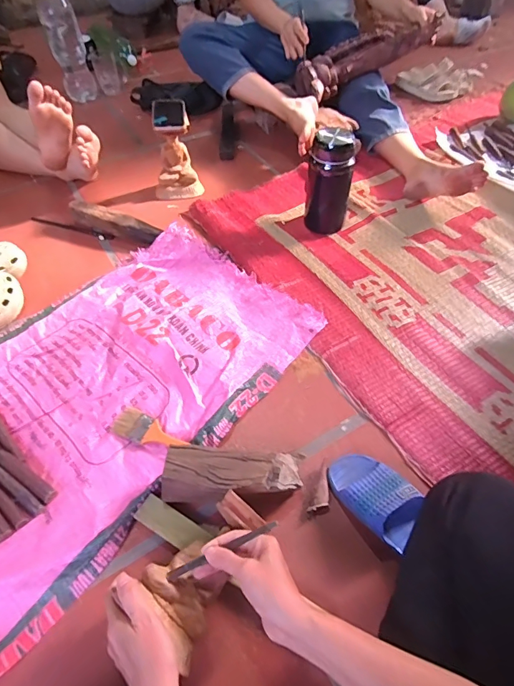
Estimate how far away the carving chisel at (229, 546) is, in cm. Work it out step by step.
Edges: (167, 579), (277, 524)
Actual span ≈ 14.6 cm
Apparent span = √((277 - 167)² + (579 - 524)²) = 123 px
Focal length ≈ 410 px
Distance from the camera = focal length · actual span / apparent span = 410 · 14.6 / 123 = 48.7 cm
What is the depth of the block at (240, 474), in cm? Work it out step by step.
Edges: (161, 476), (300, 476)
Actual span ≈ 20.2 cm
Apparent span = 300 - 161 = 139 px
Distance from the camera = focal length · actual span / apparent span = 410 · 20.2 / 139 = 59.6 cm
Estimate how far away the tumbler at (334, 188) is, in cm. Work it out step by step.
Edges: (337, 127), (318, 234)
Actual span ≈ 24.1 cm
Apparent span = √((337 - 318)² + (234 - 127)²) = 109 px
Distance from the camera = focal length · actual span / apparent span = 410 · 24.1 / 109 = 90.7 cm
